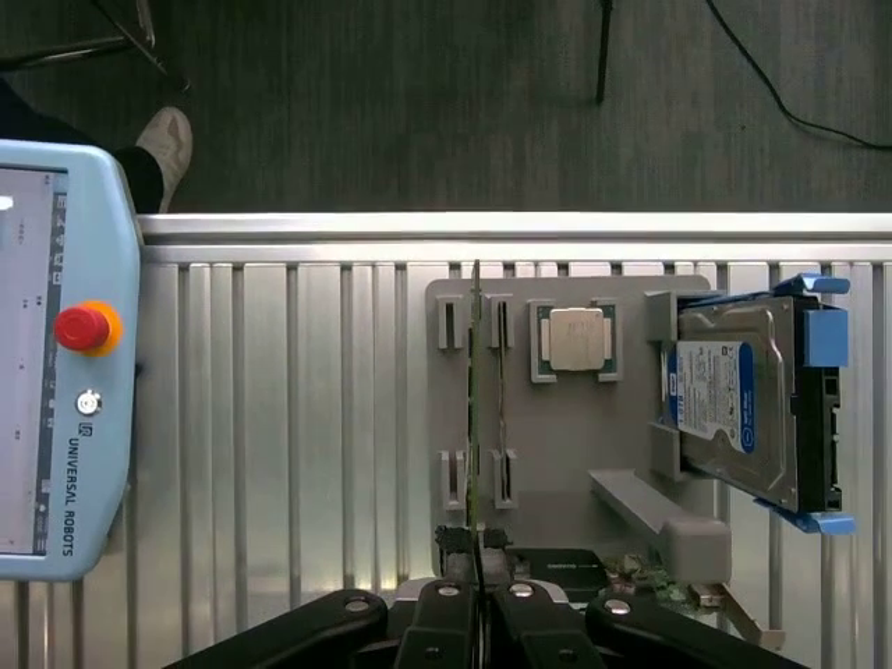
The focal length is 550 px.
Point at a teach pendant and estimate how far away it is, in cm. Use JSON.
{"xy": [63, 363], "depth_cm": 36.5}
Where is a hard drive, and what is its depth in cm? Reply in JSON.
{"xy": [739, 404], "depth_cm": 29.4}
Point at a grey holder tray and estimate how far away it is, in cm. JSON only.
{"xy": [558, 446], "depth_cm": 39.7}
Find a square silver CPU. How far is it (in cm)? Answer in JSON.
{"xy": [579, 339], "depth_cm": 38.4}
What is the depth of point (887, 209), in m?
1.29
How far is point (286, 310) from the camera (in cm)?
40.0
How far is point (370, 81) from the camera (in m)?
1.25
